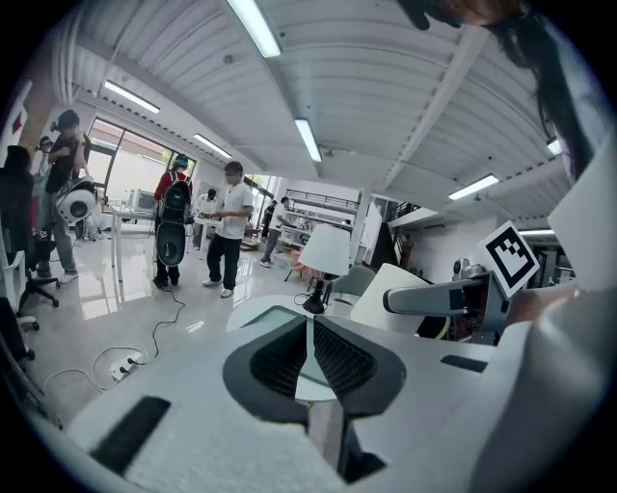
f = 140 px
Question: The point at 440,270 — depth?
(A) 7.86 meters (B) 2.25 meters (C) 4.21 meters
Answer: C

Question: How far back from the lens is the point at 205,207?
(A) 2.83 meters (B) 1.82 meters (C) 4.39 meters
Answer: A

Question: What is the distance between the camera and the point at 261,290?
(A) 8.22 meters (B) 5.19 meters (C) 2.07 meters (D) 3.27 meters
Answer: C

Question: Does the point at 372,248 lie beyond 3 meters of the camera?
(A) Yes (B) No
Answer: A

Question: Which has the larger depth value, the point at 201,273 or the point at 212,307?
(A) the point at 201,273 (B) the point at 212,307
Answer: A

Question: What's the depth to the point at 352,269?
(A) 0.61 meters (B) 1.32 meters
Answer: B

